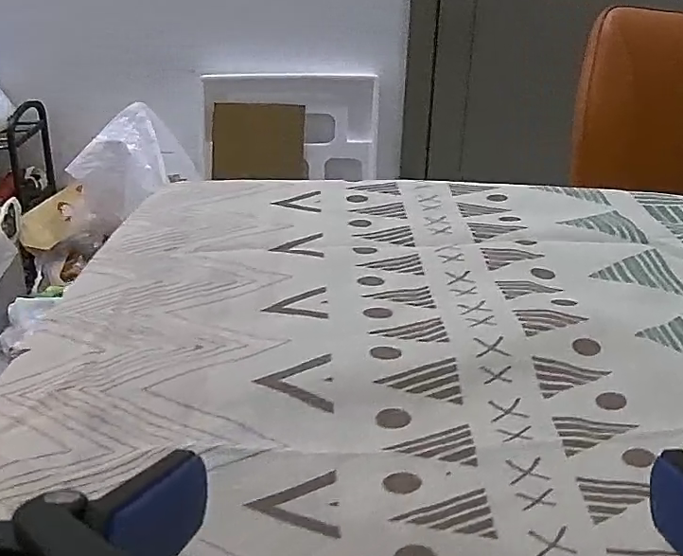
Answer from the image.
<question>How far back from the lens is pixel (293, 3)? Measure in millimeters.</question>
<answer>around 1697 millimeters</answer>
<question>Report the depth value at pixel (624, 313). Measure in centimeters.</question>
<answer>around 45.1 centimeters</answer>
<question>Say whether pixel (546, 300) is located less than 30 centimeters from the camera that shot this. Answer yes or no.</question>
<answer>no</answer>
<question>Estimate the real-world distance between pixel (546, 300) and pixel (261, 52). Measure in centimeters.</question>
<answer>around 147.3 centimeters</answer>
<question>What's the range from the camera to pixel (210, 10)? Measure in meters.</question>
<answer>around 1.708 meters</answer>
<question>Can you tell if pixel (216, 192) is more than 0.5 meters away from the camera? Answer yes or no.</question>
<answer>yes</answer>
